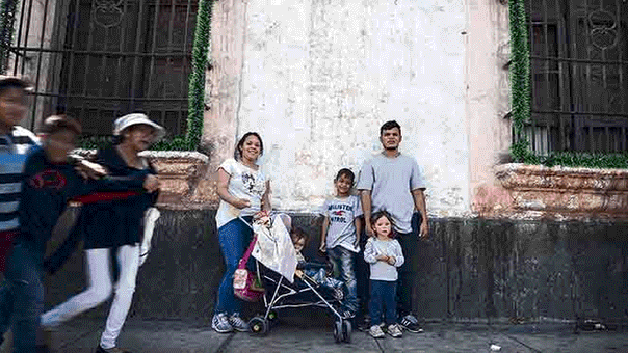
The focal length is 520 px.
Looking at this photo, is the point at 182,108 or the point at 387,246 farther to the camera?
the point at 182,108

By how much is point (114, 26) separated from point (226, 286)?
307 cm

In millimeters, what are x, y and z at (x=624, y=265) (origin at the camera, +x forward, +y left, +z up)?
(4944, -2969, -850)

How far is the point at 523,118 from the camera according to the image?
16.6 ft

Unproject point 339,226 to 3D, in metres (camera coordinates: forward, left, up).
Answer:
(4.61, -0.23, -0.45)

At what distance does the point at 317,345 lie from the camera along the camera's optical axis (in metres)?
3.99

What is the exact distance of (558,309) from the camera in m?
4.83

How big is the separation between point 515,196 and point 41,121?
4740 millimetres

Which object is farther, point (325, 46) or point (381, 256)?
point (325, 46)

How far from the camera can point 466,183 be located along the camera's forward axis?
5.12m

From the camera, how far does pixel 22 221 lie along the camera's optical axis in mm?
2750

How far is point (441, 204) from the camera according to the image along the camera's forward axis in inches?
200

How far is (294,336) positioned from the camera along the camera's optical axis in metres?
4.24

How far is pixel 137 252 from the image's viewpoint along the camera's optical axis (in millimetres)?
3427

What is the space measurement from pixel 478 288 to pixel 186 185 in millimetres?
2933

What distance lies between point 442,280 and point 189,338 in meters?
2.34

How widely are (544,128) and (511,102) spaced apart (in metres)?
0.53

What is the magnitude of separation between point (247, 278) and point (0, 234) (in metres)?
1.91

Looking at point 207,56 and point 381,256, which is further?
point 207,56

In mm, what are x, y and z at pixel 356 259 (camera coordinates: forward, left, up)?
(4699, -381, -748)

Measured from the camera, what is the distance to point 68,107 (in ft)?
17.5
